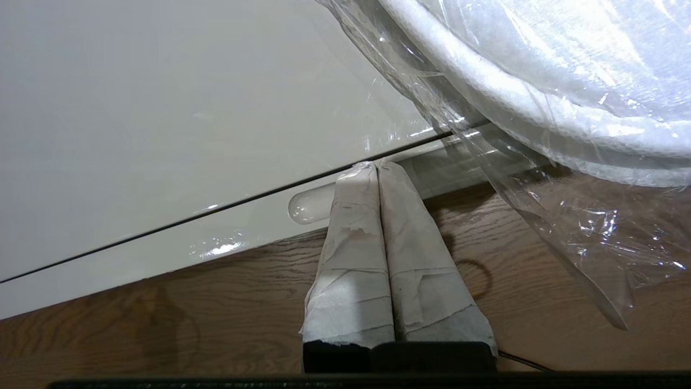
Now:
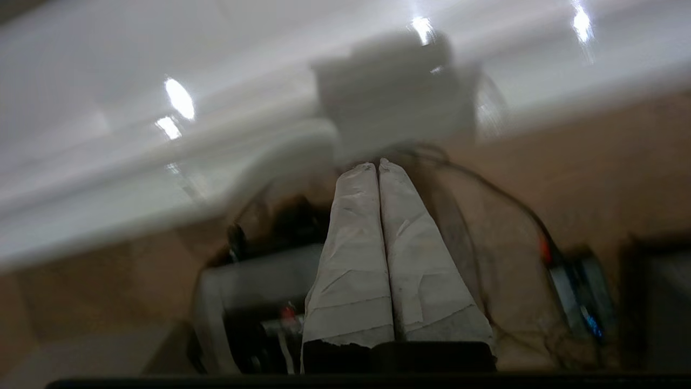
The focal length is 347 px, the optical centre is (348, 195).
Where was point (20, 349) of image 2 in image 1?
out of view
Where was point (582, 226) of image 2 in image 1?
out of view
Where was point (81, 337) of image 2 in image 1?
out of view
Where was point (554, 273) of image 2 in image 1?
out of view
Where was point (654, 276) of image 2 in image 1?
out of view
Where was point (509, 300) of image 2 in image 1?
out of view
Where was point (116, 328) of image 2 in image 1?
out of view
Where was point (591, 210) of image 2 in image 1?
out of view
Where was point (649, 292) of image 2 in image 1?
out of view
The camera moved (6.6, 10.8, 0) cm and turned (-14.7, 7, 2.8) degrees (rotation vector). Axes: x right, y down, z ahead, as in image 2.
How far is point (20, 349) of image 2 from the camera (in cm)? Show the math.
In image 1: out of view, so can't triangulate
Depth by eye ≈ 115.6 cm
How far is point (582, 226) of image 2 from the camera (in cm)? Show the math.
In image 1: out of view, so can't triangulate
Depth by eye ≈ 74.7 cm
